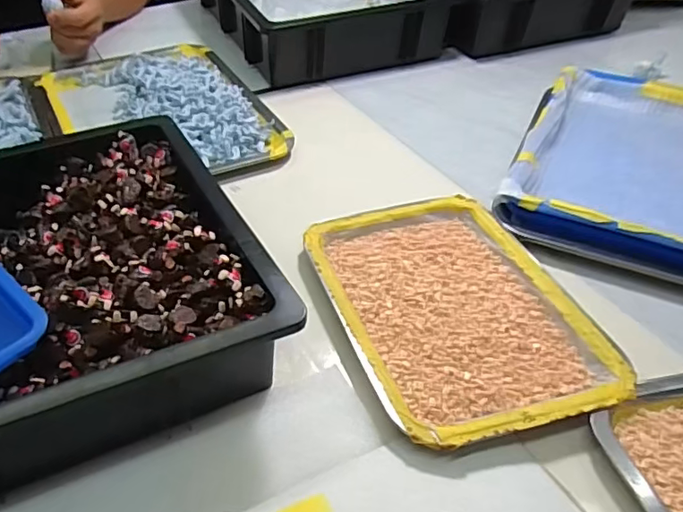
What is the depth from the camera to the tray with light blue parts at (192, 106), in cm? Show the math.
Edge pixels: (41, 76), (294, 144)
Physical size across the view ≈ 35.1 cm
Apparent size = √((294 - 41)² + (144 - 76)²) = 262 px
Focal length ≈ 550 px
Distance = focal length × physical size / apparent size = 550 × 35.1 / 262 = 73.7 cm
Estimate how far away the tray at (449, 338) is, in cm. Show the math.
Edge pixels: (415, 202), (528, 430)
Physical size across the view ≈ 21.8 cm
Apparent size = √((528 - 415)² + (430 - 202)²) = 254 px
Distance = focal length × physical size / apparent size = 550 × 21.8 / 254 = 47.2 cm
